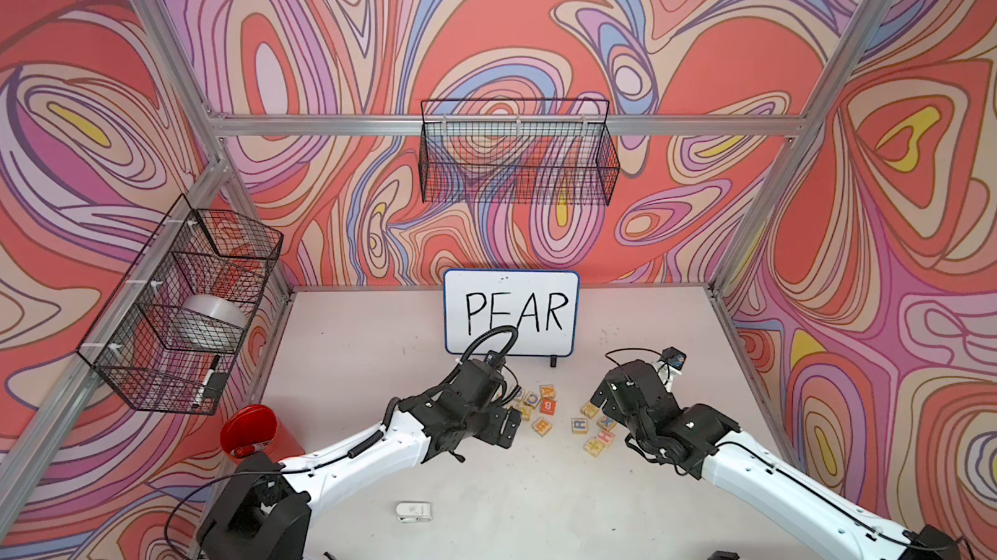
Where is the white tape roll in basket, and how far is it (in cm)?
(223, 323), 71.4 cm
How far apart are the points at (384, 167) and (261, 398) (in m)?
0.584
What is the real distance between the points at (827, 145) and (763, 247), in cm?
25.5
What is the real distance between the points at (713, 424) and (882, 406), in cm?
41.5
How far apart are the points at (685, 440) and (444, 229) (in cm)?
77.6
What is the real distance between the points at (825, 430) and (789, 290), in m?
0.300
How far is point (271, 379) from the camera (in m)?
1.050
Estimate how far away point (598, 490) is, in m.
0.892
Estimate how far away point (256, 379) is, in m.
1.099
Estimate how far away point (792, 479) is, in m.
0.483
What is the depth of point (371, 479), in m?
0.523
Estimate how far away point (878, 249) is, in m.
0.759
